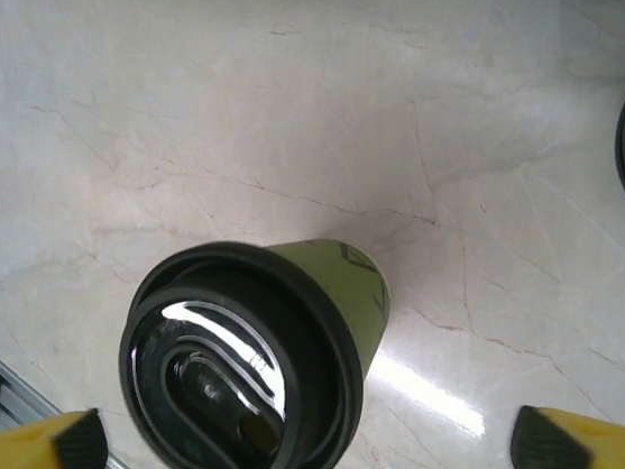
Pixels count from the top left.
### how much distance between gripper fingers and the cup
Answer in centimetres. A rough figure will do. Digits only.
4

